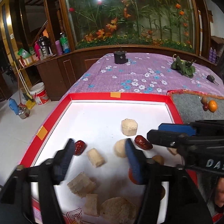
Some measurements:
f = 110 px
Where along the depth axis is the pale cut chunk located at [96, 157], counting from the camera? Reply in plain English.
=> The z-distance from the camera to the pale cut chunk located at [96, 157] is 0.14 metres.
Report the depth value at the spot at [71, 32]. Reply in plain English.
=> The camera sees the spot at [71, 32] at a depth of 1.05 metres.
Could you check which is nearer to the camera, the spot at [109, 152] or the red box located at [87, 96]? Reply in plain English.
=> From the camera's viewpoint, the closer of the spot at [109, 152] and the red box located at [87, 96] is the spot at [109, 152].
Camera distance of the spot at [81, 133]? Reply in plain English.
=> The distance from the camera to the spot at [81, 133] is 0.19 metres.
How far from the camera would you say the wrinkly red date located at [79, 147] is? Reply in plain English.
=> In this image, the depth of the wrinkly red date located at [79, 147] is roughly 0.15 metres.
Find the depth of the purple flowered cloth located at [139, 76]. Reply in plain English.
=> The depth of the purple flowered cloth located at [139, 76] is 0.38 metres.
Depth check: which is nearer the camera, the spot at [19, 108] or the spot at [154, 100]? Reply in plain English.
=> Of the spot at [19, 108] and the spot at [154, 100], nearest the camera position is the spot at [154, 100].
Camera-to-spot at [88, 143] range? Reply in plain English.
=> The spot at [88, 143] sits 0.18 metres from the camera.
